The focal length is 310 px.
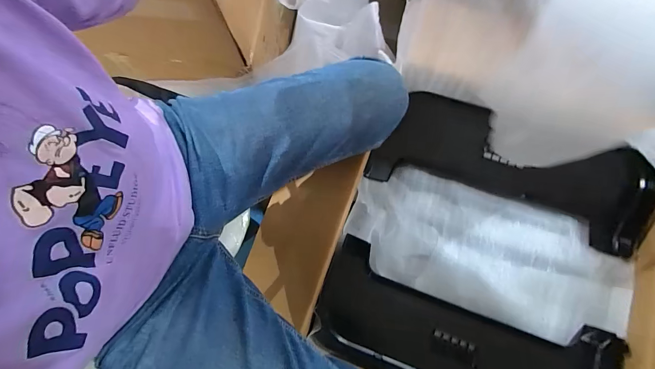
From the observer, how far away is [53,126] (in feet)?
0.649

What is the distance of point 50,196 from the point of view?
0.653ft

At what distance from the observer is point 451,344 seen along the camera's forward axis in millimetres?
556

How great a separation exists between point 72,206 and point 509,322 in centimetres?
63.8

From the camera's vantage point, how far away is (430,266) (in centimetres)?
56.9

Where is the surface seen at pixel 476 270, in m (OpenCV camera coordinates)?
(0.273, 0.157, 0.574)

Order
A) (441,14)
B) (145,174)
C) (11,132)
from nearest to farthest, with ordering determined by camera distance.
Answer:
(11,132), (145,174), (441,14)

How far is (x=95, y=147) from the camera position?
0.223 meters

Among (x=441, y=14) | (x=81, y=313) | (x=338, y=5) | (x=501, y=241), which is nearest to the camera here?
(x=81, y=313)

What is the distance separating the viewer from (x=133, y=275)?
0.968ft

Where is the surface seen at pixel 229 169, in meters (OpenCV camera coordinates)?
(-0.132, -0.020, 0.422)

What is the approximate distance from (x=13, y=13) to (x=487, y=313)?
0.675 m

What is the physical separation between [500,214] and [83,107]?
648 millimetres

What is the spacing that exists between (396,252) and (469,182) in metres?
0.204

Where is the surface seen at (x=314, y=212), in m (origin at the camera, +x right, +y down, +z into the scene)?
(-0.026, 0.059, 0.654)

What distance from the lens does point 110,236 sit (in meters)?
0.253

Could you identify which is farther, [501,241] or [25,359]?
[501,241]

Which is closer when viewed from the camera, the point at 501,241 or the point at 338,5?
the point at 501,241

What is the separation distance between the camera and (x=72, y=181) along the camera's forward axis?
210 millimetres

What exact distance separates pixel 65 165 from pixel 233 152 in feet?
0.723

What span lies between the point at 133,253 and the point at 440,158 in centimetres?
53.2

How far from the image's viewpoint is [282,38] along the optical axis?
0.872 m
